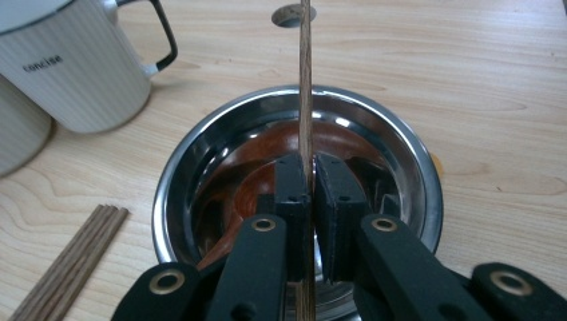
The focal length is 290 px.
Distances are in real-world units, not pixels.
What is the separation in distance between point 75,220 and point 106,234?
3.5 cm

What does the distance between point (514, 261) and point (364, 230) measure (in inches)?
5.46

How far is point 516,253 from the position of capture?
0.154m

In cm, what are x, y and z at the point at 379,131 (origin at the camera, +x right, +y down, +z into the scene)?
(5.3, -1.6, 15.9)

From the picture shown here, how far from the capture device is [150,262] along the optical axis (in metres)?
0.178

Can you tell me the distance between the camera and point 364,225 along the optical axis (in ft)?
0.230

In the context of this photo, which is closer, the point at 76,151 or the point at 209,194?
the point at 209,194

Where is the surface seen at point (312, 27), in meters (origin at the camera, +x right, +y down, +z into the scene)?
(0.031, -0.138, 0.300)

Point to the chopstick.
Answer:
(305,80)

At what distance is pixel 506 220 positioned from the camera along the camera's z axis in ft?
0.541

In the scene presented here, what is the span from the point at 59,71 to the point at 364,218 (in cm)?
22.4

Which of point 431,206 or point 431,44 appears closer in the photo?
point 431,206

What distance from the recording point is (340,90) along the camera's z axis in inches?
6.74

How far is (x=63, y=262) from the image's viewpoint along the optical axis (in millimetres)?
180

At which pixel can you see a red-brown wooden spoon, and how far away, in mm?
(248,161), 184 mm

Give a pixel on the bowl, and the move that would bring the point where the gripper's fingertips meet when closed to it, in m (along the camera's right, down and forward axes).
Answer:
(413,166), offset (0.054, -0.004, 0.027)

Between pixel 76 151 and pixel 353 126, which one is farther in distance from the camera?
pixel 76 151

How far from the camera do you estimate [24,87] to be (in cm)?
20.4

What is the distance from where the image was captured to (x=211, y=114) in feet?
0.565

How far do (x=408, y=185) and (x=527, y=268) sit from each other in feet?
0.262
